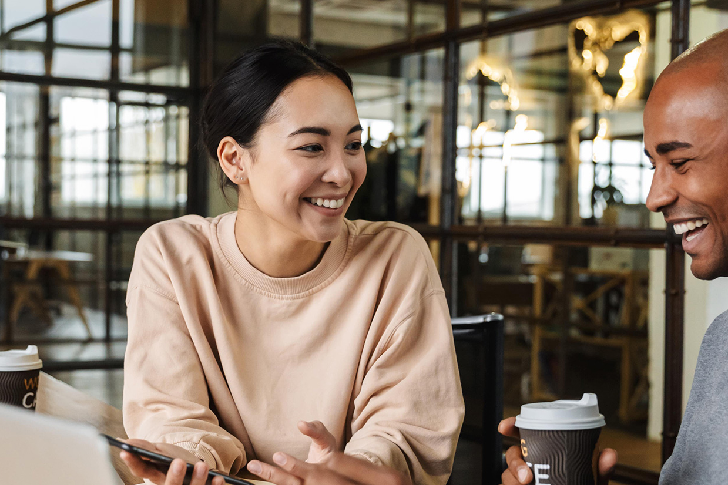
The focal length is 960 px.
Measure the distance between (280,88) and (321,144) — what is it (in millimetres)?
115

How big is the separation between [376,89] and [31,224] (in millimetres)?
1814

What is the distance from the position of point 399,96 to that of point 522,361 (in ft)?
3.81

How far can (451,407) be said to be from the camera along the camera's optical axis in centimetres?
146

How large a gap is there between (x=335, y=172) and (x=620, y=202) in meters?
1.41

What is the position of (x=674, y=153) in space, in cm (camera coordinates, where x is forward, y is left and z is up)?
(106, -34, 10)

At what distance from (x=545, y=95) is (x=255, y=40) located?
6.55ft

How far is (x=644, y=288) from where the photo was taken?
2.61 m

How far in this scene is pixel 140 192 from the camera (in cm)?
474

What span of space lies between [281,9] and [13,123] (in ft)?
4.39

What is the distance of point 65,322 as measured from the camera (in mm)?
4583

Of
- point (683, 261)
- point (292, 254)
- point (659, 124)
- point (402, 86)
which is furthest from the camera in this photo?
point (402, 86)

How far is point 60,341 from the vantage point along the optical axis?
4555mm

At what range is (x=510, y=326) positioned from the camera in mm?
3187

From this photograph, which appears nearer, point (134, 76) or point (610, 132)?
point (610, 132)

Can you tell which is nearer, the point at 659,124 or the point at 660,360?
the point at 659,124

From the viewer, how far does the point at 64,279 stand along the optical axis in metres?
4.57

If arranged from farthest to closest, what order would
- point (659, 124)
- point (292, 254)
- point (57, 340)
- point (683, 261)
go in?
point (57, 340)
point (683, 261)
point (292, 254)
point (659, 124)

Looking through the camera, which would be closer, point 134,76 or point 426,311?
point 426,311

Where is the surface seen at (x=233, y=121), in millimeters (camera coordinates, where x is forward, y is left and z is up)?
(1657, 223, 206)

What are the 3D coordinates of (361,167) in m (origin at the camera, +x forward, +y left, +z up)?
(1.63, 0.00, 0.13)

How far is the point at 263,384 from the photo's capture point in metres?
1.56

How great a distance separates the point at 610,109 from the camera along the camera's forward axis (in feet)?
9.44
